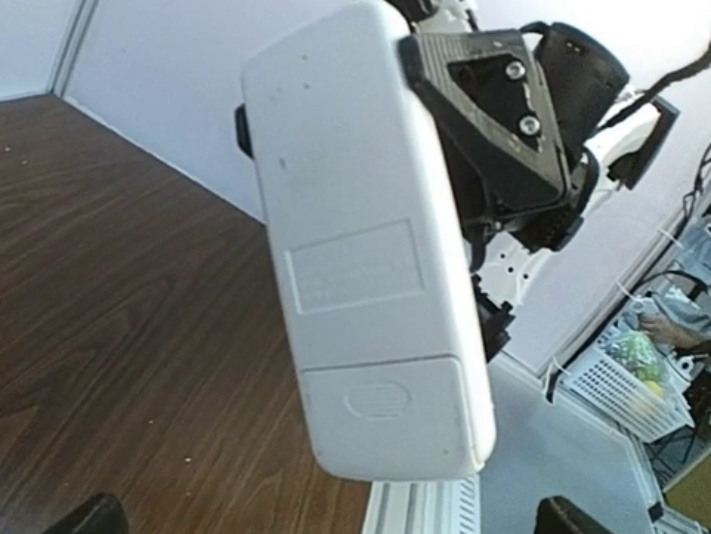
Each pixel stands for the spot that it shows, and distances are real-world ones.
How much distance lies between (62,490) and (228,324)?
0.26 meters

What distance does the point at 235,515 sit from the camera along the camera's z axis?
32.8 cm

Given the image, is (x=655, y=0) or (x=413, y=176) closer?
(x=413, y=176)

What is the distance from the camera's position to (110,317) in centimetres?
41.6

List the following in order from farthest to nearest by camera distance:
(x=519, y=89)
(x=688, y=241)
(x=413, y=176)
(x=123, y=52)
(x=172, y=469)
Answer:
(x=123, y=52) → (x=688, y=241) → (x=172, y=469) → (x=519, y=89) → (x=413, y=176)

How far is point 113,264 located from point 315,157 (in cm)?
42.3

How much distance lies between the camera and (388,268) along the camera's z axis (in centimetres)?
12.3

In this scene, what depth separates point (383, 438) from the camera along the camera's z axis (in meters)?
0.13

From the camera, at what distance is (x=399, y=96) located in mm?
118

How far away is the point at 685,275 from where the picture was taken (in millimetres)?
697

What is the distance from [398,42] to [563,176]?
0.292 feet

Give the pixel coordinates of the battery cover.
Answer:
[393,413]

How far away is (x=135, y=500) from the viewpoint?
0.960 ft

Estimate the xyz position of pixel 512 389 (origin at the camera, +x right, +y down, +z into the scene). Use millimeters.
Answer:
(244, 189, 731)

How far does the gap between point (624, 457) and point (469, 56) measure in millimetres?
861

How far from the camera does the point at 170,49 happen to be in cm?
71.5

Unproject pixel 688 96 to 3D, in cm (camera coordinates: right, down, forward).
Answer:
(50.7, -25.6, 61.3)
